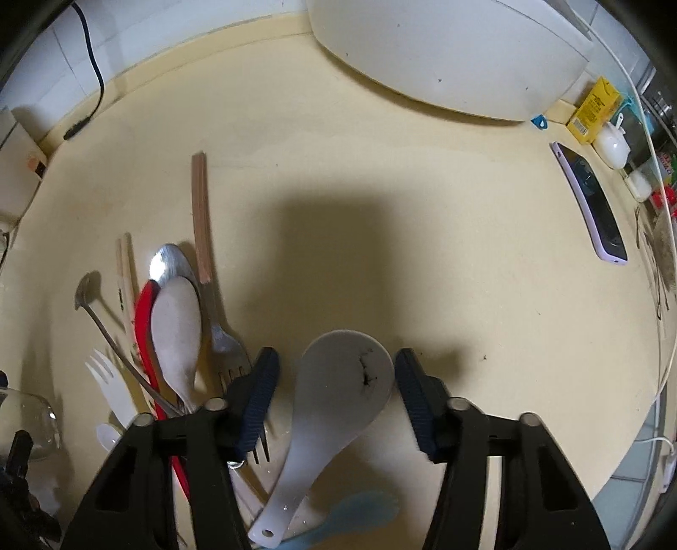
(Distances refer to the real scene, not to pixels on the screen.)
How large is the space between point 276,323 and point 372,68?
0.697ft

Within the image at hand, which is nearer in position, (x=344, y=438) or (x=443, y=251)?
(x=344, y=438)

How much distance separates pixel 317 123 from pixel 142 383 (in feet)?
0.70

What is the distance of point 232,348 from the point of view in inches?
4.89

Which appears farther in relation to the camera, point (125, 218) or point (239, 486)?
point (125, 218)

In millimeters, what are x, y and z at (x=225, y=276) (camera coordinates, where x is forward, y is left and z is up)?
(139, 61, 7)

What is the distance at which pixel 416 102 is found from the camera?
7.50 inches

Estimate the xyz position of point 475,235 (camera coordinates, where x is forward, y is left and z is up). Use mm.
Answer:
(148, -91, 34)

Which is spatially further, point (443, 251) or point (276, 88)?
point (276, 88)

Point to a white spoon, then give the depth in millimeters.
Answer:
(176,330), 110 millimeters

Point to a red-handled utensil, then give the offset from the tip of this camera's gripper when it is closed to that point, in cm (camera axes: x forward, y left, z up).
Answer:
[144, 322], offset (-1.4, 10.5, 1.8)

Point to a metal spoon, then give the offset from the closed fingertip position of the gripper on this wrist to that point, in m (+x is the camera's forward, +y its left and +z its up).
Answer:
[167, 260], offset (-0.002, 0.096, 0.052)

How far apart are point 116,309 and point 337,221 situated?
0.526 ft

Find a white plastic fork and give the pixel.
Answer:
(110, 385)

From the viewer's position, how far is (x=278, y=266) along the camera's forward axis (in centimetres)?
14.1

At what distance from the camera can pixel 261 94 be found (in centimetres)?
19.5

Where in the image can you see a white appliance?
(444, 47)

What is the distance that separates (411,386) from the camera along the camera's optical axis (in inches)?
3.44

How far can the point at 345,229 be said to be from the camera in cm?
14.8

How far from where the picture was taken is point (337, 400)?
0.11m

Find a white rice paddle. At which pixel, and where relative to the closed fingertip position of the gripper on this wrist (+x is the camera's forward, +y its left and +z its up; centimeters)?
(339, 394), offset (-2.0, -0.1, -1.0)

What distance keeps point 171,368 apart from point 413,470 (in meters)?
0.13

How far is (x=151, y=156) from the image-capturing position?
174 millimetres
